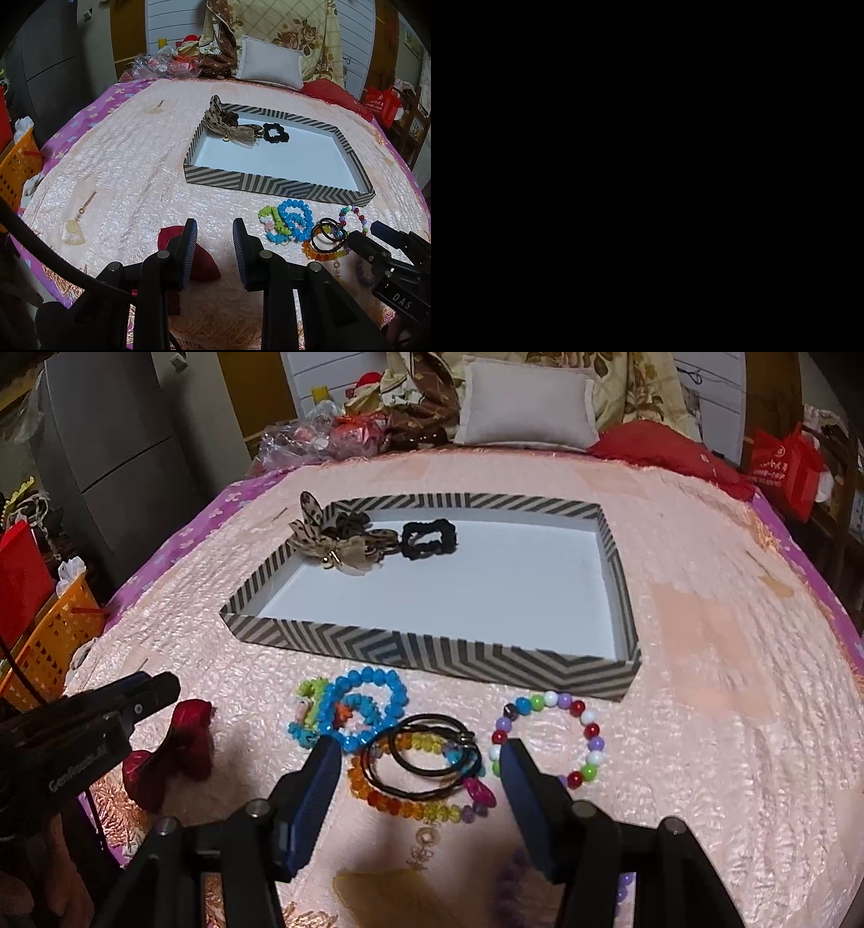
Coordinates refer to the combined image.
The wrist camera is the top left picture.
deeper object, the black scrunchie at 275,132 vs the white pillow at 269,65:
the white pillow
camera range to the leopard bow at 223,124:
30.9cm
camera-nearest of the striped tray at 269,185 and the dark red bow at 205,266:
the dark red bow
